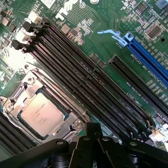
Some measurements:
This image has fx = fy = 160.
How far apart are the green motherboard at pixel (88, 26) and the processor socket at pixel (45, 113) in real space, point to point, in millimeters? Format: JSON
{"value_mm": 99}
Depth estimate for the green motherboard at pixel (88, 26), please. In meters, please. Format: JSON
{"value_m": 0.144}
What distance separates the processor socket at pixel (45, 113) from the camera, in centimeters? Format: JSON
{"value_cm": 17.1}
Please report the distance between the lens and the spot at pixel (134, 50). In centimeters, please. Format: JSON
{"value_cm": 13.1}
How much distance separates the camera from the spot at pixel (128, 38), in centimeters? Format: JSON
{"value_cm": 12.5}
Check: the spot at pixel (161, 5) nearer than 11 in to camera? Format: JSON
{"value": true}
